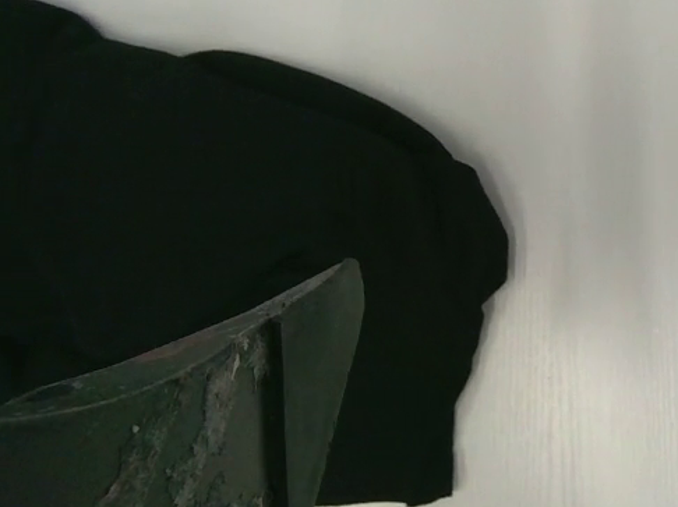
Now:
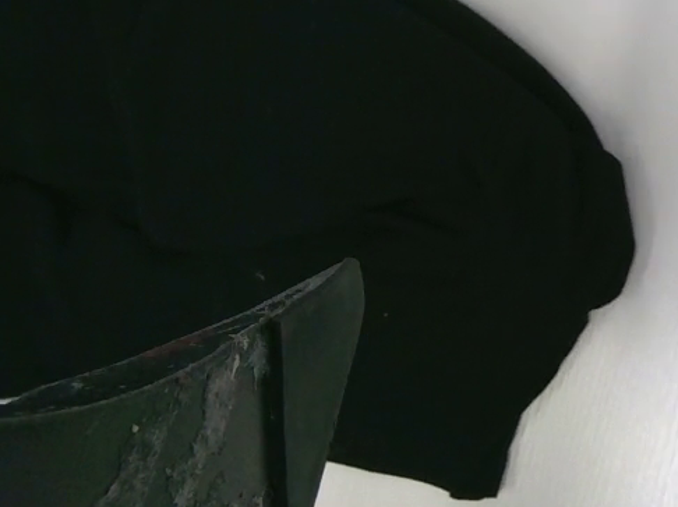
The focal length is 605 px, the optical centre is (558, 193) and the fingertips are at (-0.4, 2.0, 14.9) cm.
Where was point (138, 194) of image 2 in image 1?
[69, 323]
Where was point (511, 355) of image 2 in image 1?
[426, 365]
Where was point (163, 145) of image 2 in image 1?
[78, 274]
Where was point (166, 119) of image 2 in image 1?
[75, 250]
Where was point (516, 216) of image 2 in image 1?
[395, 243]
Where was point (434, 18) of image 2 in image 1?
[280, 92]
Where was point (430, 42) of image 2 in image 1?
[281, 114]
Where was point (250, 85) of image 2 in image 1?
[137, 200]
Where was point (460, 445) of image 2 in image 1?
[400, 449]
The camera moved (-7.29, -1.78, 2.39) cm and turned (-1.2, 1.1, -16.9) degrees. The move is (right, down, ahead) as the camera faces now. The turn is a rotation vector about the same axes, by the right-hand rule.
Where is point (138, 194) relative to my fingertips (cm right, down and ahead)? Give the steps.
Match in image 1: (69, 323)
Lens distortion: small
Without the rotation = (69, 323) rotated by (1.2, -1.1, 16.9) degrees = (35, 161)
Disparity in x = 35 - 138 = -103 px
Pixels from centre = 35 - 558 = -523 px
Depth = (focal length * move right - pixels from centre * move ahead) / disparity = (605 * (-7.29) - (-523) * 2.39) / (-103) = (-4410.45 - (-1249.97)) / (-103) = -3160.48 / (-103) = 30.7 cm
Right of the camera ~ -21.6 cm
Down from the camera ~ 0.0 cm
Offset = (right, down, depth) - fingertips = (-21.6, 0.0, 30.7) - (-0.4, 2.0, 14.9) = (-21.2, -2.0, 15.8) cm
Would the fingertips close on that exact spot? no
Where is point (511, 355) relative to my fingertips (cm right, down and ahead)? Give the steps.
Match in image 1: (426, 365)
Lens distortion: small
Without the rotation = (426, 365) rotated by (1.2, -1.1, 16.9) degrees = (372, 305)
Disparity in x = 372 - 511 = -139 px
Pixels from centre = 372 - 558 = -186 px
Depth = (focal length * move right - pixels from centre * move ahead) / disparity = (605 * (-7.29) - (-186) * 2.39) / (-139) = (-4410.45 - (-444.54)) / (-139) = -3965.91 / (-139) = 28.5 cm
Right of the camera = (x - centre x) * depth / focal length = (511 - 558) * 28.5 / 605 = -2.2 cm
Down from the camera = (y - centre y) * depth / focal length = (355 - 193) * 28.5 / 605 = 7.6 cm
Offset = (right, down, depth) - fingertips = (-2.2, 7.6, 28.5) - (-0.4, 2.0, 14.9) = (-1.8, 5.6, 13.6) cm
Would the fingertips close on that exact spot? no
